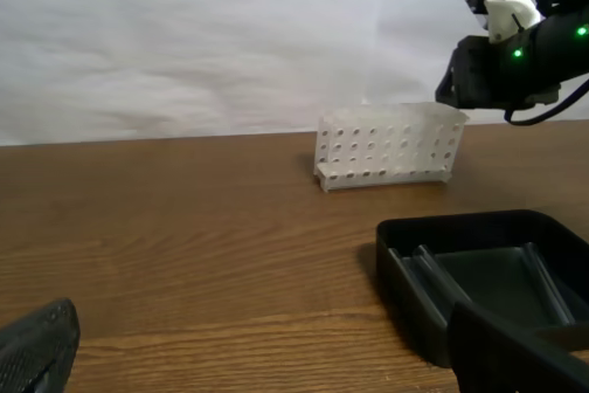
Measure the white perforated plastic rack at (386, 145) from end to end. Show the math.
True span ≈ 19.1 cm
Opposite edges: (316, 150), (461, 138)
Span in the image = √((461 − 316)² + (150 − 138)²) = 145 px
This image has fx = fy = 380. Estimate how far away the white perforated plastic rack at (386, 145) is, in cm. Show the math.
Depth = focal length × true span / span in the image = 380 × 19.1 / 145 = 50.1 cm
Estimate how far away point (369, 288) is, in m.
0.340
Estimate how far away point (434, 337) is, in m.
0.268
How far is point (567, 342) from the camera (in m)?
0.276
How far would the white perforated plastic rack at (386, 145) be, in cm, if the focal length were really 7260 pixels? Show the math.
Depth = focal length × true span / span in the image = 7260 × 19.1 / 145 = 956.3 cm
